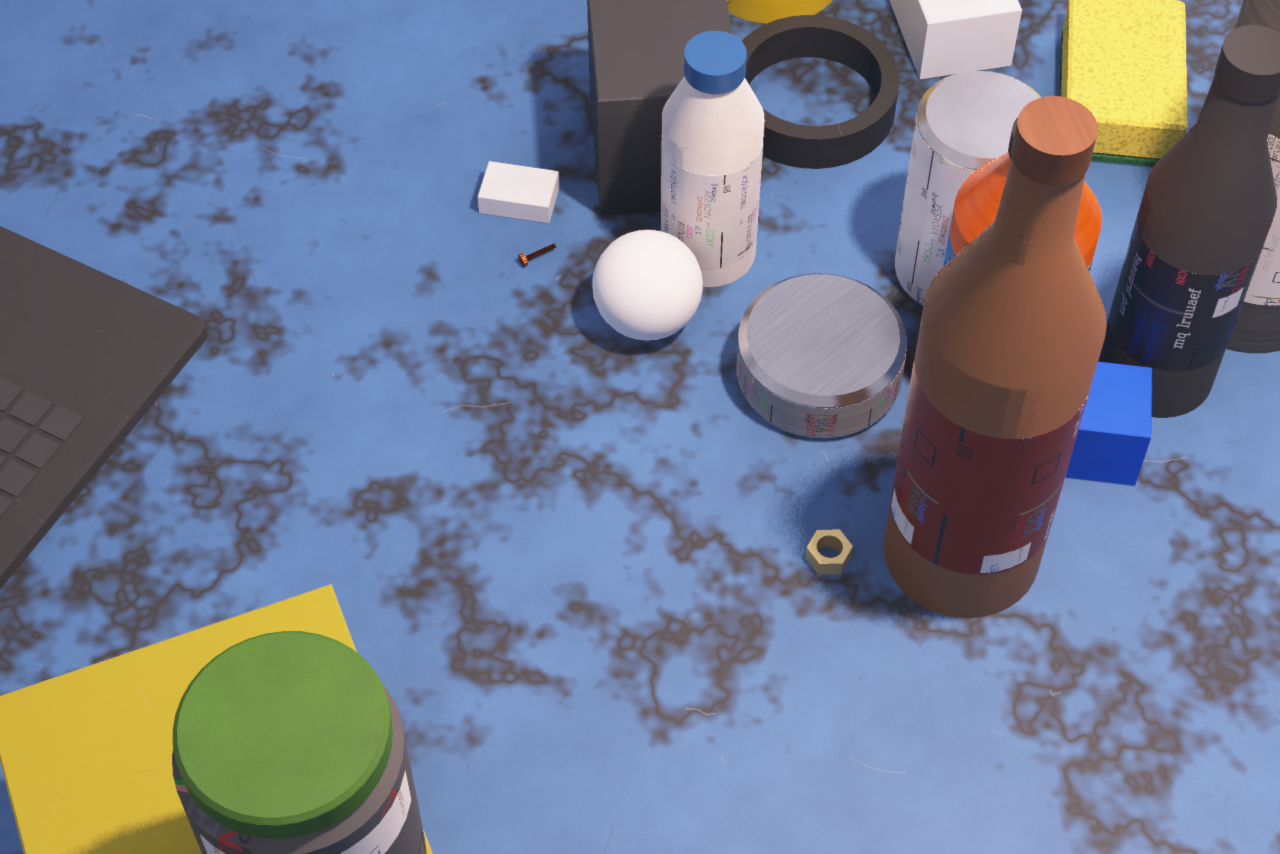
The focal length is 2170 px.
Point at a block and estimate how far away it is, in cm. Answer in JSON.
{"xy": [1114, 426], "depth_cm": 104.9}
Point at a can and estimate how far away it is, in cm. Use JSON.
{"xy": [821, 355], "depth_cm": 108.3}
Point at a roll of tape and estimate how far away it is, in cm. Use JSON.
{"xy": [839, 49], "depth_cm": 123.9}
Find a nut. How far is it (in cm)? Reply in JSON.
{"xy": [829, 541], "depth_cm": 105.6}
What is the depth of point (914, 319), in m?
1.141
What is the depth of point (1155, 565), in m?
1.054
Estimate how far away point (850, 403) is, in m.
1.071
